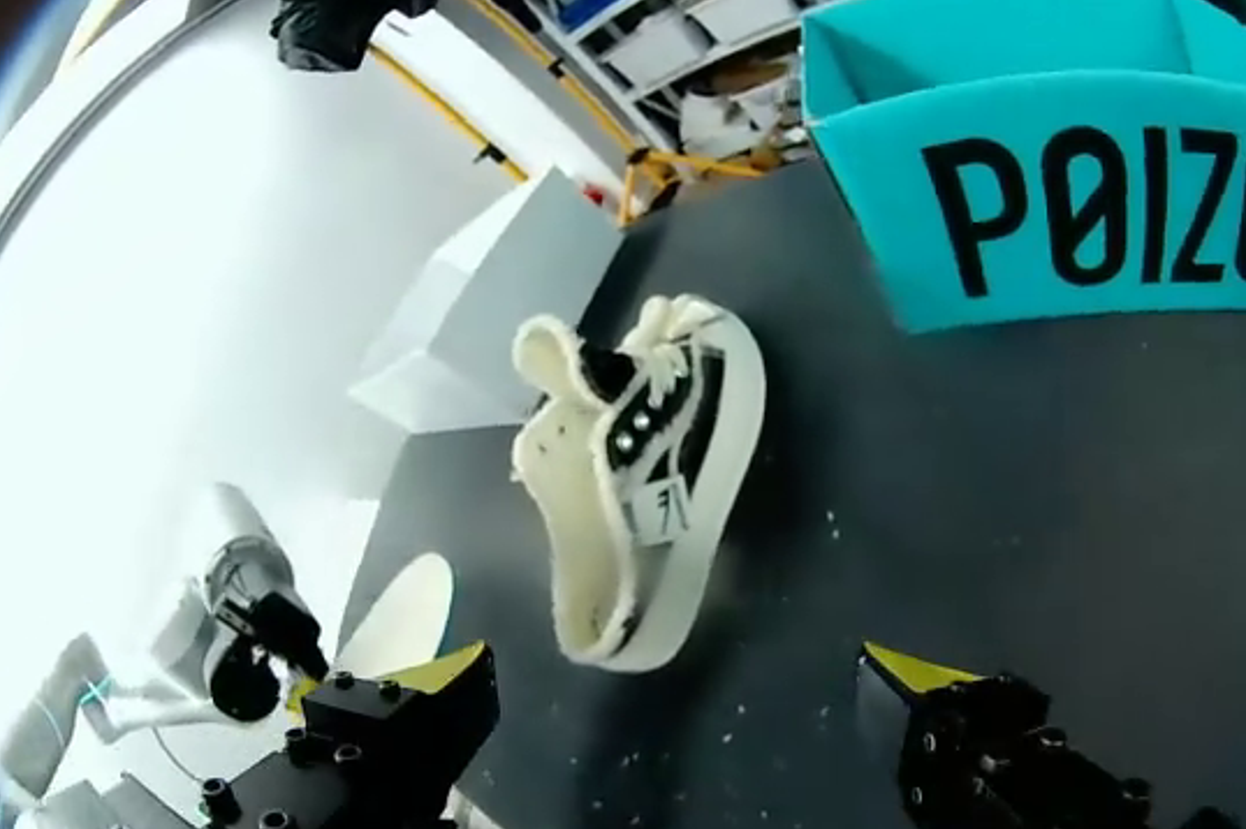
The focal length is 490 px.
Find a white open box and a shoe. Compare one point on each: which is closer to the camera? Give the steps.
White open box: at (492, 283), depth ≈ 44.7 cm
Shoe: at (633, 466), depth ≈ 25.3 cm
Depths: 25.3 < 44.7
Closer to the camera: shoe
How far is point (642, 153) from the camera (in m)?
1.74
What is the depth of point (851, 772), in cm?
19.4
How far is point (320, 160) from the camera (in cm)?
110.6
